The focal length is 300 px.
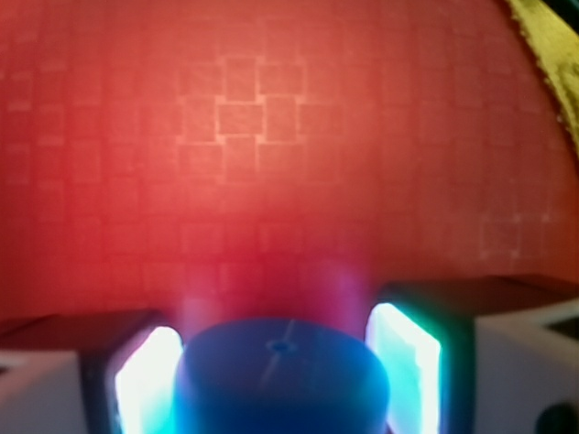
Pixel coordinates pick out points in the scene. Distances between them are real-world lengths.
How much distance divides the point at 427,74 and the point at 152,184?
0.064 metres

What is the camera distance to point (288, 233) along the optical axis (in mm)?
65

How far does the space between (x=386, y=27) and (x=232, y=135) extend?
0.041m

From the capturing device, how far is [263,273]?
0.064 m

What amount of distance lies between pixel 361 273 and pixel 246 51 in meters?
0.053

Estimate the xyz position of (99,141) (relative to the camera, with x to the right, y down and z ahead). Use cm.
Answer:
(-4.0, -1.6, 6.1)

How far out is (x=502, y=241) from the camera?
2.70 inches

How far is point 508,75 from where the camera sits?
6.7cm

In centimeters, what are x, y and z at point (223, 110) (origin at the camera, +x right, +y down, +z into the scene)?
(-1.4, -2.2, 6.2)

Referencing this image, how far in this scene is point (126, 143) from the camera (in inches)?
2.41

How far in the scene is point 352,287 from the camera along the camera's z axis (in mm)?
66

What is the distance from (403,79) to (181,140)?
0.049 meters

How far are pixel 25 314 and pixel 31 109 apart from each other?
0.150ft

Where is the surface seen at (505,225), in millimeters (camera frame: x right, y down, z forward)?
(49, 2, 68)

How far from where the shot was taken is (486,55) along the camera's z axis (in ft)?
0.218

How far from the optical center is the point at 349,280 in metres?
0.066

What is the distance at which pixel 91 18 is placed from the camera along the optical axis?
0.059m

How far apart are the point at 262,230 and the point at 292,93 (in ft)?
0.096
